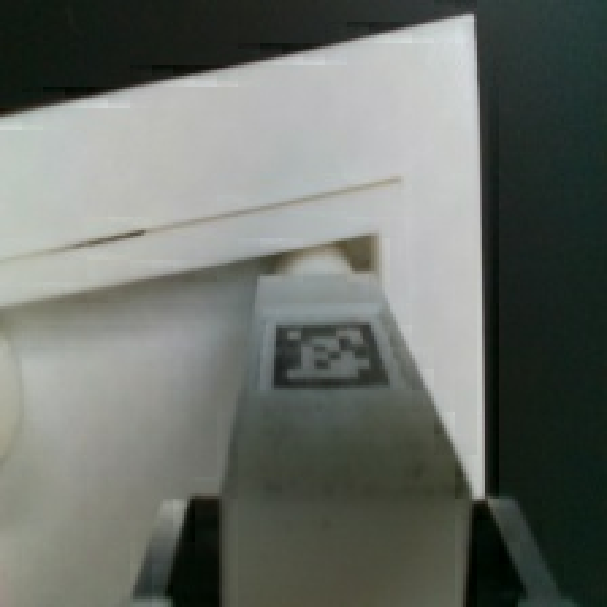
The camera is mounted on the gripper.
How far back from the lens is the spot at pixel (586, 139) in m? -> 0.138
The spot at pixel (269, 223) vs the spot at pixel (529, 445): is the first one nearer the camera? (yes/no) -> yes
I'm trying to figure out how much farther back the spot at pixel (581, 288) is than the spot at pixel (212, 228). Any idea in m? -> 0.034
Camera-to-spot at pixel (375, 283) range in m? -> 0.113
